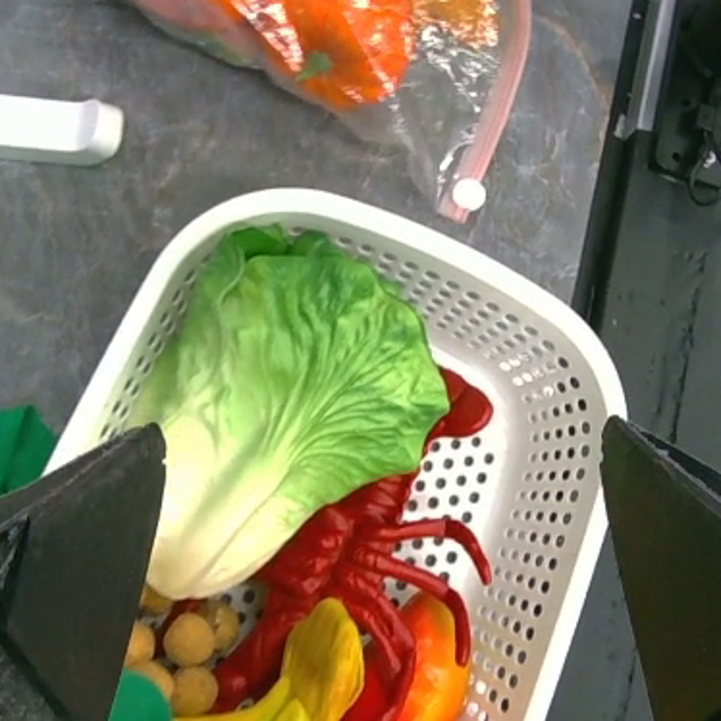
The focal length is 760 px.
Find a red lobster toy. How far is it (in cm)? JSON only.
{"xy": [342, 556], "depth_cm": 37.6}
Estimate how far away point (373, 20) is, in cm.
36.5
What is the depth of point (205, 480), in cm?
32.2
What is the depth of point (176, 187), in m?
0.433
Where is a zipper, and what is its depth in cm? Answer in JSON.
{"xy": [500, 101], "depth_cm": 40.3}
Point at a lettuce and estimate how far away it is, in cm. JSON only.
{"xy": [293, 392], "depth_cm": 32.6}
